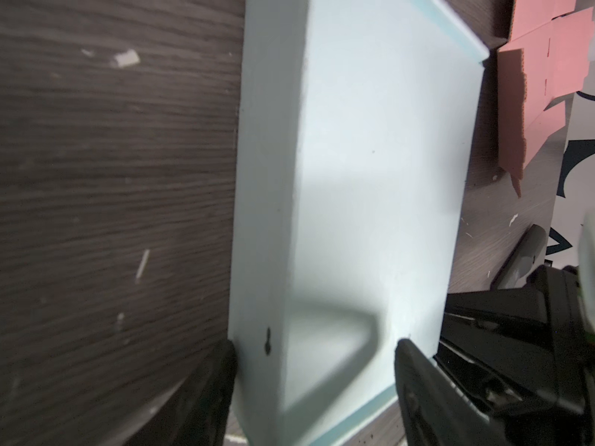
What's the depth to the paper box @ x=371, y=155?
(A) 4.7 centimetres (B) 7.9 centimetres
B
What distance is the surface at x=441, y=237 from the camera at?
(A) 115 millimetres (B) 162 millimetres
A
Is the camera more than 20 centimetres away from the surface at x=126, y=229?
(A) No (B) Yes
A
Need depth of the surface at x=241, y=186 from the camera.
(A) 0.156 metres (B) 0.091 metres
B
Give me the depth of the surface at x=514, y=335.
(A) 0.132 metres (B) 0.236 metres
A
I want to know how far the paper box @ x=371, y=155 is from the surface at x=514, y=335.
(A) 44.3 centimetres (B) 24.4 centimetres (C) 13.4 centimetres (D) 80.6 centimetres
C
